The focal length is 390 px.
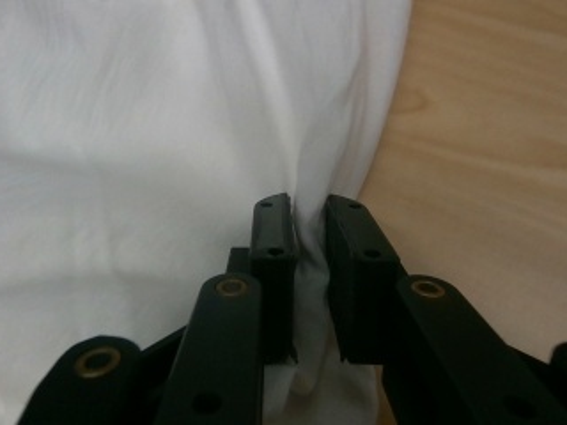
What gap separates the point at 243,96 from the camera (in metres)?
0.122

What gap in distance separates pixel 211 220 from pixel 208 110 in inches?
1.47

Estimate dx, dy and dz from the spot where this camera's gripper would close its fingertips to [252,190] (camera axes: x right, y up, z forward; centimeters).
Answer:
(-1.4, 1.3, 0.2)

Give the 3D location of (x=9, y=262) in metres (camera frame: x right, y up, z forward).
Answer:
(-0.080, -0.015, 0.108)

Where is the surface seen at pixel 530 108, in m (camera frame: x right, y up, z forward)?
(0.081, 0.034, 0.129)

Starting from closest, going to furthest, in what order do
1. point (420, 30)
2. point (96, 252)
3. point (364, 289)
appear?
point (364, 289) < point (96, 252) < point (420, 30)

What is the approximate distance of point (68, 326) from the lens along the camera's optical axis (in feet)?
0.331

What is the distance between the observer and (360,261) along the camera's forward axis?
0.237 ft

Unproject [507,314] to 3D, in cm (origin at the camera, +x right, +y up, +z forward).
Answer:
(6.2, -2.8, 10.8)

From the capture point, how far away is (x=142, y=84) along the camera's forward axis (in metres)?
0.132

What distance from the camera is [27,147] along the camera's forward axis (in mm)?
130

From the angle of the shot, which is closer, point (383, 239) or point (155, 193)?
point (383, 239)

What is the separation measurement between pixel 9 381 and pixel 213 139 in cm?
8.7

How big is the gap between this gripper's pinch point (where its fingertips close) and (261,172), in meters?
0.022

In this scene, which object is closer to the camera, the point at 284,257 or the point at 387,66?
the point at 284,257

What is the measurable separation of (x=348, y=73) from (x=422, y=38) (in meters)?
0.053

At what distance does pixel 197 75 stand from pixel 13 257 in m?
0.080

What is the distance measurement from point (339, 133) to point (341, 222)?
0.031 meters

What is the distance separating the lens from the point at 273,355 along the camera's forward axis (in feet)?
0.257

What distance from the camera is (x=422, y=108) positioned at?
0.130m

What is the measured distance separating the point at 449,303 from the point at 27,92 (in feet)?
0.503

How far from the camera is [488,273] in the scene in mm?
110

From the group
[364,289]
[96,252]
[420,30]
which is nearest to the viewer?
[364,289]

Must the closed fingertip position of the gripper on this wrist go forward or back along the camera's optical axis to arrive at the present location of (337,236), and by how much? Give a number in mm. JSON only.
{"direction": "back", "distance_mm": 27}

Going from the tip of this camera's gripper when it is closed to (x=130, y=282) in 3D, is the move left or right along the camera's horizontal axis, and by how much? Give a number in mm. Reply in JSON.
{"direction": "left", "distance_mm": 47}

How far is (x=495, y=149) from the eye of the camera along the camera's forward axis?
4.84 inches

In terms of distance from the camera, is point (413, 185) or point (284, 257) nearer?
point (284, 257)
